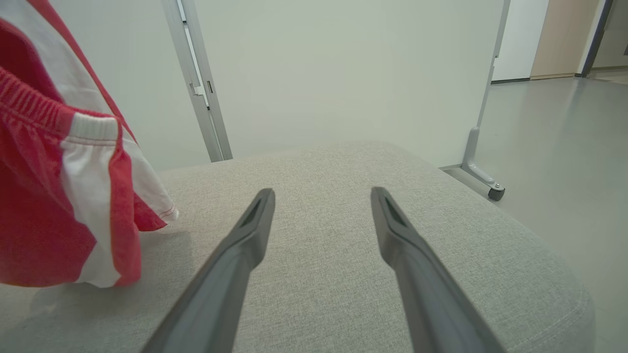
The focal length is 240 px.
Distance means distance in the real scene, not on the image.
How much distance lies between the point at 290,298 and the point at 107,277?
0.536 ft

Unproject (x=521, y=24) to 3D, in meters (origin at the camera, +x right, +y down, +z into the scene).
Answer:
(2.523, -1.821, 2.779)

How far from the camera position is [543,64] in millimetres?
3050

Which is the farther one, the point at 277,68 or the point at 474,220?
the point at 277,68

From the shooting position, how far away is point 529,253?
26.5 centimetres

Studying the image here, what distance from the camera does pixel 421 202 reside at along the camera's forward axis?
1.129 feet

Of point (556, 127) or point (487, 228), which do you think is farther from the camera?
point (556, 127)

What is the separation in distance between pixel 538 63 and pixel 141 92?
4358 mm

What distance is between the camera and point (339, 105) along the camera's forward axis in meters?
0.809

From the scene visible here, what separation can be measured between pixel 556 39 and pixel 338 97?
3.989 metres

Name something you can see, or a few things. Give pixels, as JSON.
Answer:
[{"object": "garment", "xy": [59, 195]}]

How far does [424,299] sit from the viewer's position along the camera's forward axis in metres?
0.062

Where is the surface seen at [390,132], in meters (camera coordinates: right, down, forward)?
(0.291, -0.158, 0.900)

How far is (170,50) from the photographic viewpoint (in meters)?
0.638

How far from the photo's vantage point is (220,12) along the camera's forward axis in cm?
62.4

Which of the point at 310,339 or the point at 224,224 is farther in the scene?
the point at 224,224

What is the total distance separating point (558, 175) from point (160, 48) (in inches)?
63.12

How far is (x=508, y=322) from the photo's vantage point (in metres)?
0.200
